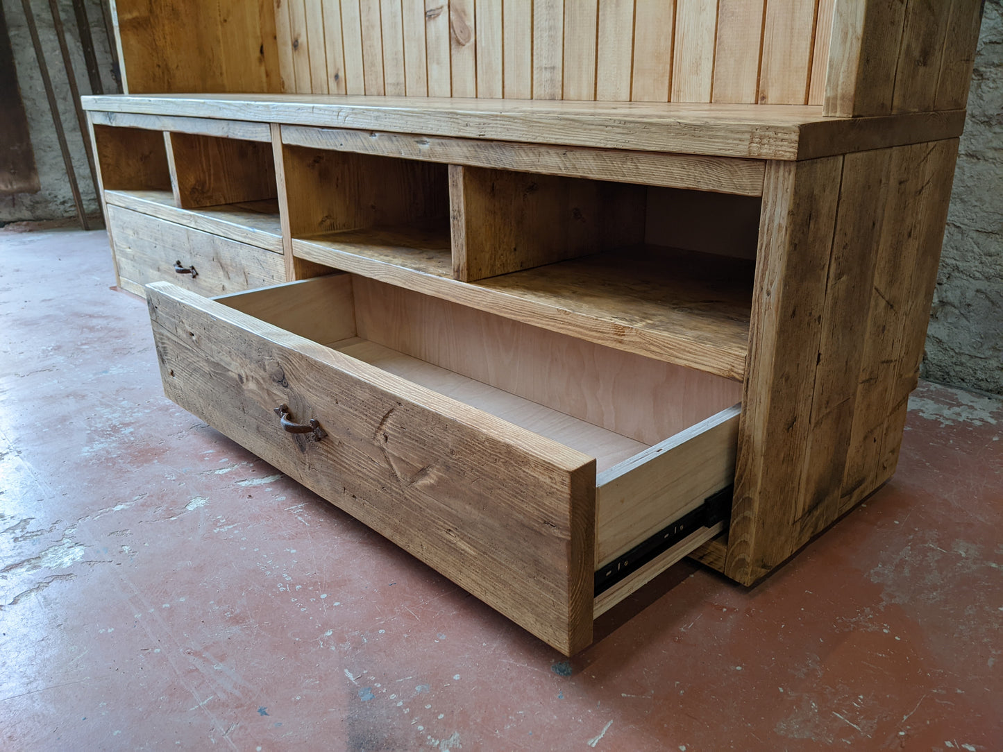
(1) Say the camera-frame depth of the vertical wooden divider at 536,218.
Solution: Along the camera's viewing axis, the vertical wooden divider at 536,218 is 1.65 m out.
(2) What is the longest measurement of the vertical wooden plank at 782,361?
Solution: The overall length of the vertical wooden plank at 782,361 works out to 0.50 m.
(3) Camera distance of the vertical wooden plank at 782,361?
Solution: The depth of the vertical wooden plank at 782,361 is 1.26 m.
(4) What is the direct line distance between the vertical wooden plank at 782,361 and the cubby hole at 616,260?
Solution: The vertical wooden plank at 782,361 and the cubby hole at 616,260 sit about 0.50 m from each other.
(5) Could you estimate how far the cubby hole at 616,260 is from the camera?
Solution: The cubby hole at 616,260 sits 1.71 m from the camera.
